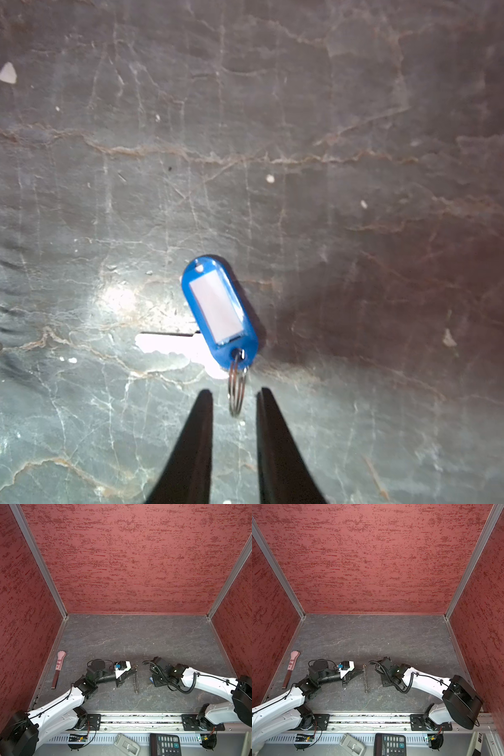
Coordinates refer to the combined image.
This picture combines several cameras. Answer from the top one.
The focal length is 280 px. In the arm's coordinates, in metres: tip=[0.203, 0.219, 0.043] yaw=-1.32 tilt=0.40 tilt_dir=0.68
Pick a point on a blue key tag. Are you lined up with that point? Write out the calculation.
Blue key tag: at (219, 300)
Spot straight below the gripper: (243, 364)
Offset right in the image ≈ -0.012 m
Offset up in the image ≈ 0.026 m
Image right, in the arm's axes = (cos(yaw), sin(yaw)) = (cos(-1.32), sin(-1.32)) = (0.248, -0.969)
Image up, in the arm's axes = (-sin(yaw), cos(yaw)) = (0.969, 0.248)
Move = offset right × image right + offset up × image up = -0.012 × (0.248, -0.969) + 0.026 × (0.969, 0.248) = (0.022, 0.018) m
Goal = tip + move = (0.203, 0.219) + (0.022, 0.018) = (0.225, 0.237) m
Distance to move = √(0.022² + 0.018²) = 0.028 m
Lined up (within 0.02 m)? 0.028 ≥ 0.02, so no
